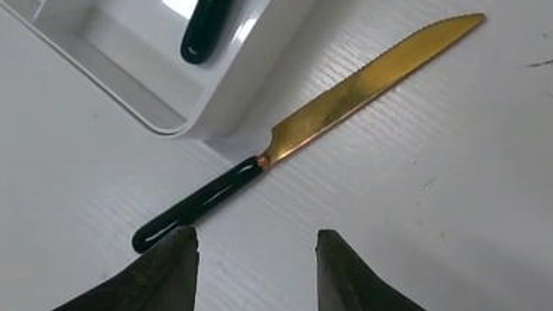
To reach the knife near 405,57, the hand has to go right.
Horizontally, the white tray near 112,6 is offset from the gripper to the left.
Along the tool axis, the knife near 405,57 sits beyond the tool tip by 11.4 centimeters.
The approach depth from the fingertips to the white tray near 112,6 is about 17.2 centimeters.
